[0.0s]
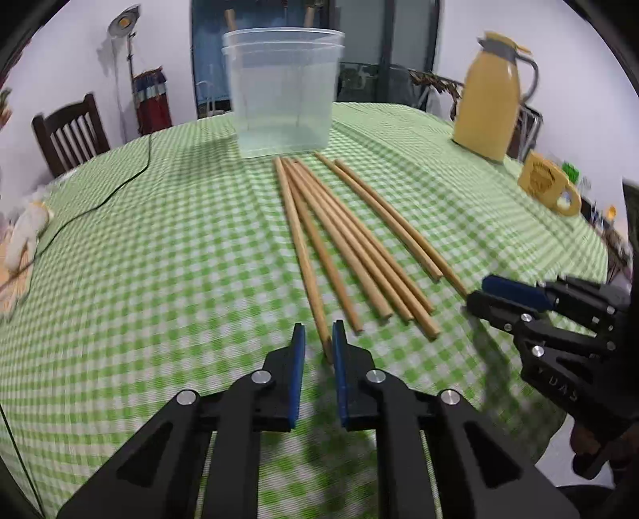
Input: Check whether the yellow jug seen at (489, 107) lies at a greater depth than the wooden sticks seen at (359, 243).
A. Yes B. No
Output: A.
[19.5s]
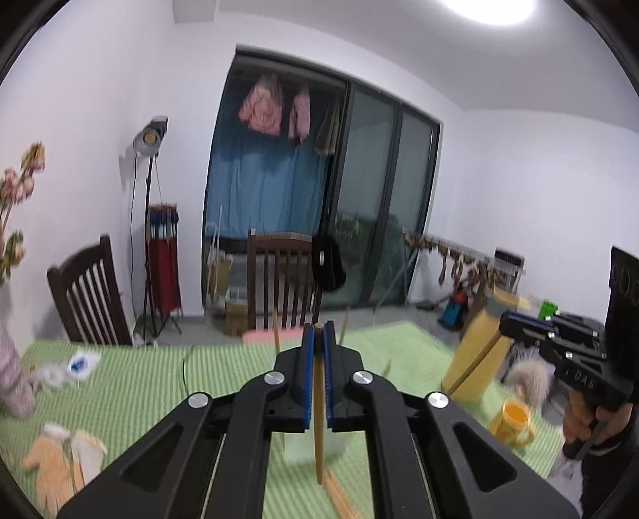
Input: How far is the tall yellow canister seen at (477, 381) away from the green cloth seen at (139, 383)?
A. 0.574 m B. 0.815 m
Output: B.
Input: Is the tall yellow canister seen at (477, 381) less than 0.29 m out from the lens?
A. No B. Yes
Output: A.
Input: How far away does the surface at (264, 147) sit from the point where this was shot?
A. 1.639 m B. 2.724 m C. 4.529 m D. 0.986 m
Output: B.
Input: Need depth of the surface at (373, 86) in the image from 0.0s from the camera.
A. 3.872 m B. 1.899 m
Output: B.
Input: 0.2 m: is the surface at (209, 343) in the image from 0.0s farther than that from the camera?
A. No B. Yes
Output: A.
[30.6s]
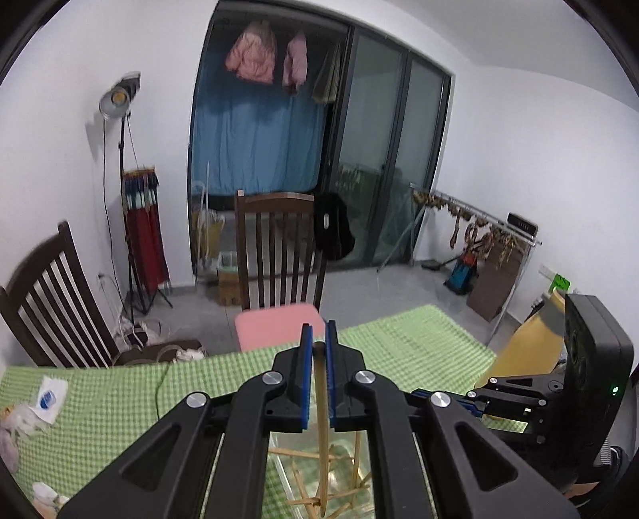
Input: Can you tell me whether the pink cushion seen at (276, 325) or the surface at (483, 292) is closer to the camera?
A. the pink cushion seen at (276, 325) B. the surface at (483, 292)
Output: A.
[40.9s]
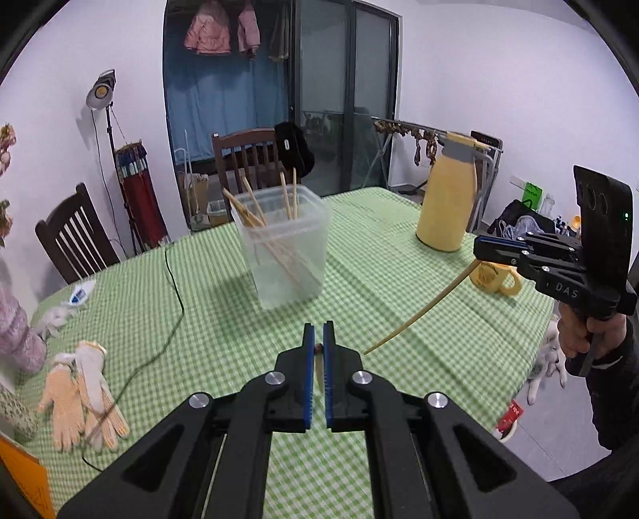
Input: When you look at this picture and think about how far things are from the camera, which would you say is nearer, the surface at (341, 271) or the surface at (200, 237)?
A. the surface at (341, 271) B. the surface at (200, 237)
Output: A.
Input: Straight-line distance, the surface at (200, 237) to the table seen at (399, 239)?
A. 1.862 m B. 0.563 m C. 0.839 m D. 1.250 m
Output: B.
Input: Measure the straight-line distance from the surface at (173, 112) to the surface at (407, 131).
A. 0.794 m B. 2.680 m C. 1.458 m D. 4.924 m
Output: B.
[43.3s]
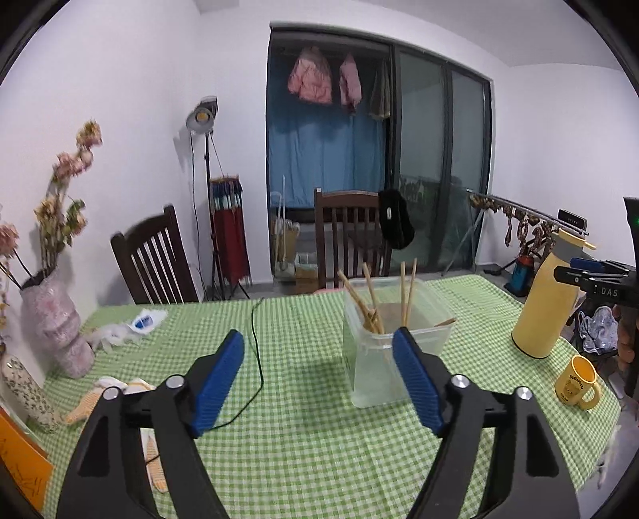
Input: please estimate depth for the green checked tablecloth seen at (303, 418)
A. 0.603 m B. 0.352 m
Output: B.
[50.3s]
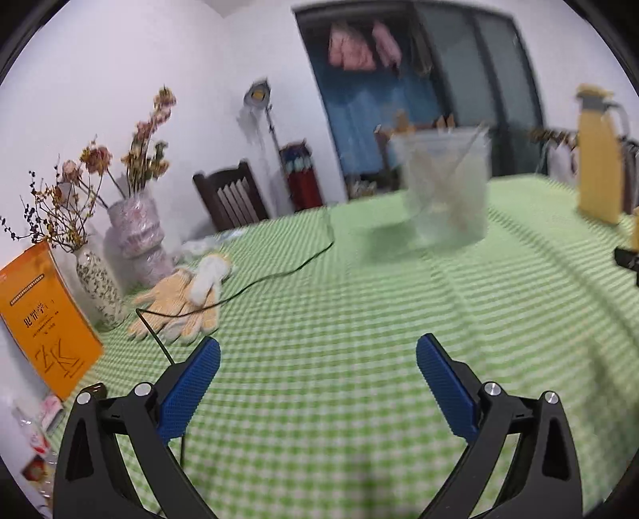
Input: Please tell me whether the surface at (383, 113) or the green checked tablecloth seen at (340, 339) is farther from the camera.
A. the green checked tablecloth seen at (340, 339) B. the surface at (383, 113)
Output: B.
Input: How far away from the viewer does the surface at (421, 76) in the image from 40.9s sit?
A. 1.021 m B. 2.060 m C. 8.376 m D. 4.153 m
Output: B.
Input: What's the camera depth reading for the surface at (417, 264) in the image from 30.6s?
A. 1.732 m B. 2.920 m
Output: B.
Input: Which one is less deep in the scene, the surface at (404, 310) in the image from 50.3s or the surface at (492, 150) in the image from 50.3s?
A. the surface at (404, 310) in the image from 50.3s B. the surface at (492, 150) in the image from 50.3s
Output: A.
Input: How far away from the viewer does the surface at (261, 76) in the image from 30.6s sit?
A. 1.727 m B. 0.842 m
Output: A.
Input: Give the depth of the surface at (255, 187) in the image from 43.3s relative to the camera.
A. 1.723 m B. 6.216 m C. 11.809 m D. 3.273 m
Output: A.
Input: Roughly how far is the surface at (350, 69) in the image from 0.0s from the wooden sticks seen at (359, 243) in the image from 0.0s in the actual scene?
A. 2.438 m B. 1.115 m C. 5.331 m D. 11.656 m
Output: A.
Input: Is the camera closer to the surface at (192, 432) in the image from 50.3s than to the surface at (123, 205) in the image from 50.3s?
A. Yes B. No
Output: A.
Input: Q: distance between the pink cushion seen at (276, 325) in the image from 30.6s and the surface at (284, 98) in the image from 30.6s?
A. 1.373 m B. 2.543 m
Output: B.
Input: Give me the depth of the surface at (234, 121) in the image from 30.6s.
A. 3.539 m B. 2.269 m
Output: B.
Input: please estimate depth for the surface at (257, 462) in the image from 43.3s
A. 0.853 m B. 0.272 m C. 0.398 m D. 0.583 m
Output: B.
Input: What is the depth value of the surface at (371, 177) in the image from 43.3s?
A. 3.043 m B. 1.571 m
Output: A.
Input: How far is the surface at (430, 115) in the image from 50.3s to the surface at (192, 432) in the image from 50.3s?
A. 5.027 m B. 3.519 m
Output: B.
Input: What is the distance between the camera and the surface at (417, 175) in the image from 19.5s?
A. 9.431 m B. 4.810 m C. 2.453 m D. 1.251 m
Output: C.
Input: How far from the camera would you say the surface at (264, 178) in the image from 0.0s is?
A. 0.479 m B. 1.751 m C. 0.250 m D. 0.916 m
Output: C.
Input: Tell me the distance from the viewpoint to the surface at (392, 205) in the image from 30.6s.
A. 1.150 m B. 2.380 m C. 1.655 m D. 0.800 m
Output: B.
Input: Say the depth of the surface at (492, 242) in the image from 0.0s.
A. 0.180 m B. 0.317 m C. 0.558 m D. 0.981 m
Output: A.
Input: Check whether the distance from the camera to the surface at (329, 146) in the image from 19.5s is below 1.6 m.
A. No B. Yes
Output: A.
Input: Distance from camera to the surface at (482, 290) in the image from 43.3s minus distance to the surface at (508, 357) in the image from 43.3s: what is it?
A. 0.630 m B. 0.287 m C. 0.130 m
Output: B.
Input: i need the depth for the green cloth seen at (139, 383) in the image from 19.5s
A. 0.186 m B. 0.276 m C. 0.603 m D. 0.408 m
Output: D.
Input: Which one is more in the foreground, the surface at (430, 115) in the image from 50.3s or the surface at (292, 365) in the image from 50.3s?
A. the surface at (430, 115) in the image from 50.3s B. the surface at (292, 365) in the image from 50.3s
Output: B.
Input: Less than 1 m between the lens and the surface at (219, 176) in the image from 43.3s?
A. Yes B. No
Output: B.
